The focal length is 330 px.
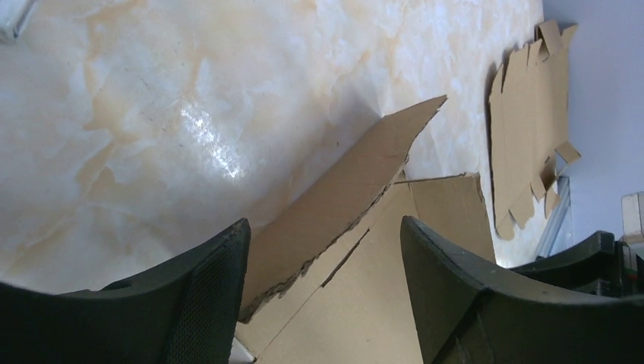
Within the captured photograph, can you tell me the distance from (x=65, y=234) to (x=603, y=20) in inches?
27.55

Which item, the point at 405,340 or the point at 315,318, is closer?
the point at 315,318

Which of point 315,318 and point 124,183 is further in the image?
point 315,318

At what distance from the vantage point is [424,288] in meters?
0.112

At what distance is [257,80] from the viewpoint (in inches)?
7.11

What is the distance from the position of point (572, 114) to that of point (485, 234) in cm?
51.4

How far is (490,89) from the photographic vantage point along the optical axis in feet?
1.280

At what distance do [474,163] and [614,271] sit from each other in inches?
6.66

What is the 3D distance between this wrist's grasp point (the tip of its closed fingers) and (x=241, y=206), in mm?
58

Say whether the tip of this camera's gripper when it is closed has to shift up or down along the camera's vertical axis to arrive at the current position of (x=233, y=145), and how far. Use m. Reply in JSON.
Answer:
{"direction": "up", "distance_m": 0.039}

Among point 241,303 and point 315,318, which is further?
point 315,318

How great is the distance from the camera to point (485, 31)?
36.7cm

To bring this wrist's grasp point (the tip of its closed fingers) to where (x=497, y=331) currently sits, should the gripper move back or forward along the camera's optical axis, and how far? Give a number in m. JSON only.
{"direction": "back", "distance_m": 0.085}

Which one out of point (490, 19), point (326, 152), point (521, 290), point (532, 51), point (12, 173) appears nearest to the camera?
point (521, 290)

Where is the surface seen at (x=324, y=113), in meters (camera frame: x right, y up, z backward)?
(-0.002, 0.045, -0.216)

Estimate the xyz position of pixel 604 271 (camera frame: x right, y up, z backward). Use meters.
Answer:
(0.220, -0.071, -0.257)

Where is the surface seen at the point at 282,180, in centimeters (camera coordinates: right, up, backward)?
(-2.7, 0.1, -19.9)

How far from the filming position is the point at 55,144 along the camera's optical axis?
0.125 m

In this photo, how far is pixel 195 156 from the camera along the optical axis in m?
0.162

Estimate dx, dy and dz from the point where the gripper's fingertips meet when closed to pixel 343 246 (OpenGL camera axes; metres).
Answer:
(0.012, -0.029, -0.095)

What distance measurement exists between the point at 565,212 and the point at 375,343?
65.5cm

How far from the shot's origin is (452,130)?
13.31 inches

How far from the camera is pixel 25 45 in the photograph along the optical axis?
0.117 m

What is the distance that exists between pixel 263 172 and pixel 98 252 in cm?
8.8

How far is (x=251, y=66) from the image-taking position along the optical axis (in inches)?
6.98

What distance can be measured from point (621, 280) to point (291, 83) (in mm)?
269

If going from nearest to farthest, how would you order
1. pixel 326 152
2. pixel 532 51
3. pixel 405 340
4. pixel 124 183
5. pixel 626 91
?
pixel 124 183 → pixel 326 152 → pixel 405 340 → pixel 532 51 → pixel 626 91
